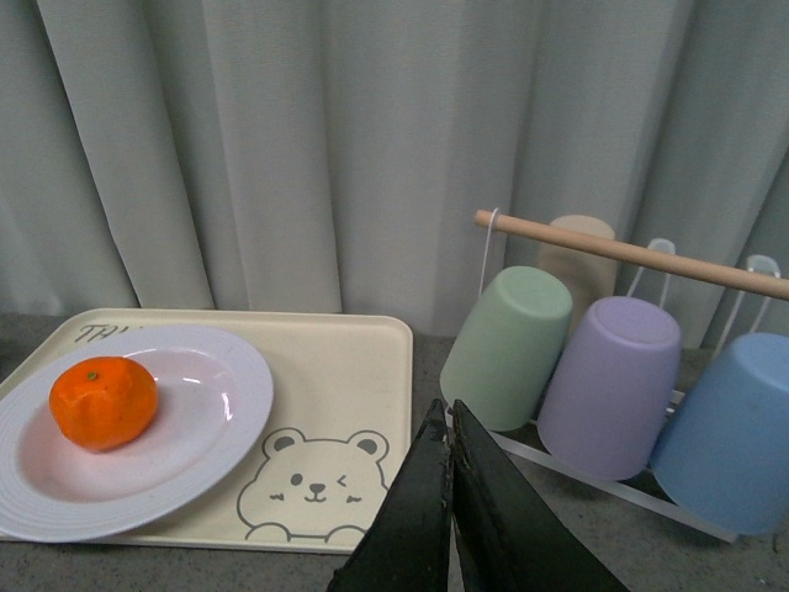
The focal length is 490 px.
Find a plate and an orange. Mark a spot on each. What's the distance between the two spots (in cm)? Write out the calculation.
Plate: pixel (64, 493), depth ~ 34.8 cm
Orange: pixel (102, 400), depth ~ 36.9 cm
Gap in the image plane ~ 6.5 cm
Depth gap = 36.9 - 34.8 = 2.1 cm
Distance = sqrt(gap in the image plane**2 + depth gap**2) = sqrt(6.5**2 + 2.1**2) = 6.8 cm
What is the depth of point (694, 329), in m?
0.497
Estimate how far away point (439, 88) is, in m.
0.395
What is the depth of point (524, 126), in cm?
45.1
